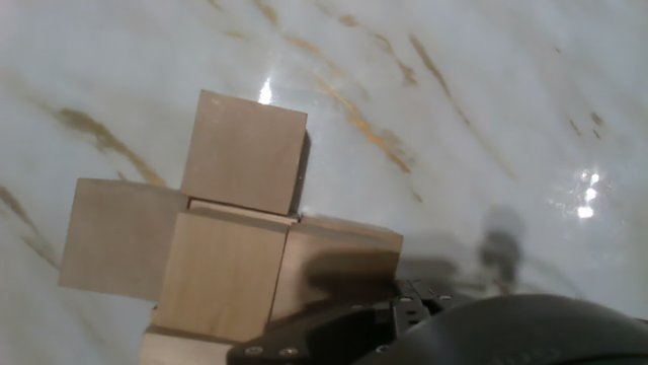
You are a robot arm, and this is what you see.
What's the range from the camera to the surface at <493, 291>?
318 mm
Check whether the surface at <151, 282> lies at a greater depth than the surface at <473, 190>. Write 1 for yes and 0 for no.
0
Report the depth value at the surface at <287, 223>.
244 mm
how far is it the surface at <473, 190> to the surface at <103, 346>
267 mm
What depth would a depth sensor at the camera report for the surface at <103, 346>?
300 mm
Is the separation between the surface at <102, 317> and the camera under 700 mm? Write 1 for yes and 0 for no.
1
